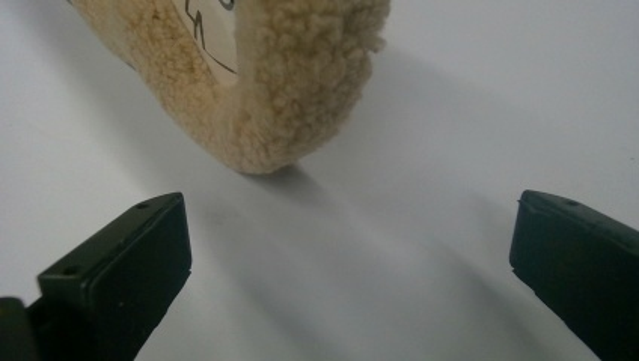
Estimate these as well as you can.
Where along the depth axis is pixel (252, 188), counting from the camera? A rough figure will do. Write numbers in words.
one hundred thirty millimetres
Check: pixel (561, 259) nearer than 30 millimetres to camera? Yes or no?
no
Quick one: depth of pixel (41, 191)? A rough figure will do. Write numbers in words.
one hundred thirty-six millimetres
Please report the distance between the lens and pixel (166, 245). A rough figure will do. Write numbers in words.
seventy-eight millimetres
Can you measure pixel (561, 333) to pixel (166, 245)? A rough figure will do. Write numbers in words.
one hundred fifteen millimetres
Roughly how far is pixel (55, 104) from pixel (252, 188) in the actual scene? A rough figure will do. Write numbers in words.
one hundred seventeen millimetres
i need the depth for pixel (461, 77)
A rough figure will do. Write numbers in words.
one hundred fifty-six millimetres
